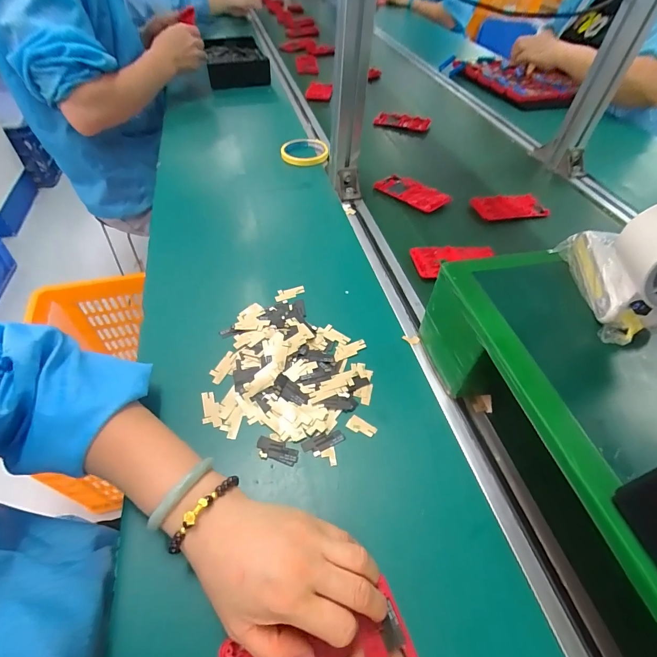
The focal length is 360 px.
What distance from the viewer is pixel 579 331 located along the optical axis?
31.5cm

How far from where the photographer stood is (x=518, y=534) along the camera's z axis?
300 millimetres

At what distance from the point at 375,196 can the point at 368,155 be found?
0.737 feet

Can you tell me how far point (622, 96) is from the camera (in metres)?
0.83

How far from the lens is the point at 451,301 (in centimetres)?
34.3

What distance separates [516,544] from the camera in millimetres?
294

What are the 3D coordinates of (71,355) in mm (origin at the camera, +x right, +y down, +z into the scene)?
(-225, 24, 309)

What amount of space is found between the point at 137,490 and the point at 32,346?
0.462 feet

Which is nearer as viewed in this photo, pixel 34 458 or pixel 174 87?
pixel 34 458

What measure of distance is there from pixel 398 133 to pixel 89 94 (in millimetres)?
629

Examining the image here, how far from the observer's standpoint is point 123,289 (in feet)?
3.15

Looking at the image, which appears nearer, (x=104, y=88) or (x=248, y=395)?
(x=248, y=395)

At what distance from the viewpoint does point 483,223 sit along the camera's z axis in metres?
0.59

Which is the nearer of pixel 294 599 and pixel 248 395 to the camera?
pixel 294 599

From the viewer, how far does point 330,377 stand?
14.94 inches

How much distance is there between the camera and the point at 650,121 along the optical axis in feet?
3.20

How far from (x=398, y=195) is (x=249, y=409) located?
441 millimetres

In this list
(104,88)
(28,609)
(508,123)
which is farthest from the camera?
(508,123)

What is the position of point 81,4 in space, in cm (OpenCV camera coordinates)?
(-45.9, -60.1, 67.6)

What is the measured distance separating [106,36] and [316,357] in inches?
33.39

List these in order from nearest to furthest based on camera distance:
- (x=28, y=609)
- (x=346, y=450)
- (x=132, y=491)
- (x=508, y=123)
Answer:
(x=28, y=609), (x=132, y=491), (x=346, y=450), (x=508, y=123)

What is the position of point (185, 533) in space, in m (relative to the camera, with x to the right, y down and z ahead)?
(-0.097, 0.140, 0.240)

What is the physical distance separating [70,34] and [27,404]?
2.377 feet
